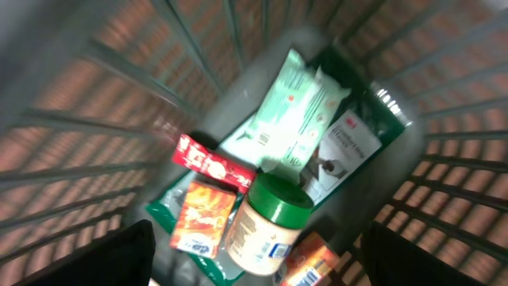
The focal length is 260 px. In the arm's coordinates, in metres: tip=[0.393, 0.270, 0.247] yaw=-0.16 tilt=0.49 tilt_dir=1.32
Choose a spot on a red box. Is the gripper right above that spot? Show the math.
Red box: at (210, 165)
Where the gripper would land: (245, 178)
Gap right in the picture ≈ -0.040 m
Gap up in the picture ≈ 0.014 m
Picture right, in the arm's axes = (cos(yaw), sin(yaw)) = (cos(-0.16), sin(-0.16)) = (0.987, -0.159)
Picture up, in the arm's axes = (-sin(yaw), cos(yaw)) = (0.159, 0.987)
Move = gap right × picture right + gap up × picture up = -0.040 × (0.987, -0.159) + 0.014 × (0.159, 0.987) = (-0.037, 0.020) m
New position = tip + move = (0.393, 0.270) + (-0.037, 0.020) = (0.356, 0.290) m
Length of the move = √((-0.037)² + 0.020²) = 0.042 m
Lined up (within 0.02 m)? 0.042 ≥ 0.02, so no
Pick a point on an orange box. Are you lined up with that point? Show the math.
Orange box: at (202, 216)
Where the gripper would land: (245, 178)
Gap right in the picture ≈ -0.045 m
Gap up in the picture ≈ -0.039 m
Picture right, in the arm's axes = (cos(yaw), sin(yaw)) = (cos(-0.16), sin(-0.16)) = (0.987, -0.159)
Picture up, in the arm's axes = (-sin(yaw), cos(yaw)) = (0.159, 0.987)
Move = gap right × picture right + gap up × picture up = -0.045 × (0.987, -0.159) + (-0.039) × (0.159, 0.987) = (-0.051, -0.031) m
New position = tip + move = (0.393, 0.270) + (-0.051, -0.031) = (0.342, 0.239) m
Length of the move = √((-0.051)² + (-0.031)²) = 0.060 m
Lined up (within 0.02 m)? 0.060 ≥ 0.02, so no
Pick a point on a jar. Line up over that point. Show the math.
Jar: at (266, 226)
Where the gripper would land: (245, 178)
Gap right in the picture ≈ 0.018 m
Gap up in the picture ≈ -0.039 m
Picture right, in the arm's axes = (cos(yaw), sin(yaw)) = (cos(-0.16), sin(-0.16)) = (0.987, -0.159)
Picture up, in the arm's axes = (-sin(yaw), cos(yaw)) = (0.159, 0.987)
Move = gap right × picture right + gap up × picture up = 0.018 × (0.987, -0.159) + (-0.039) × (0.159, 0.987) = (0.012, -0.041) m
New position = tip + move = (0.393, 0.270) + (0.012, -0.041) = (0.405, 0.229) m
Length of the move = √(0.012² + (-0.041)²) = 0.043 m
Lined up already (within 0.02 m)? 0.043 ≥ 0.02, so no
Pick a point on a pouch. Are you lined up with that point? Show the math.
Pouch: at (353, 143)
Where the gripper would land: (245, 178)
Gap right in the picture ≈ 0.130 m
Gap up in the picture ≈ 0.042 m
Picture right, in the arm's axes = (cos(yaw), sin(yaw)) = (cos(-0.16), sin(-0.16)) = (0.987, -0.159)
Picture up, in the arm's axes = (-sin(yaw), cos(yaw)) = (0.159, 0.987)
Move = gap right × picture right + gap up × picture up = 0.130 × (0.987, -0.159) + 0.042 × (0.159, 0.987) = (0.135, 0.021) m
New position = tip + move = (0.393, 0.270) + (0.135, 0.021) = (0.528, 0.291) m
Length of the move = √(0.135² + 0.021²) = 0.137 m
Lined up (within 0.02 m)? 0.137 ≥ 0.02, so no
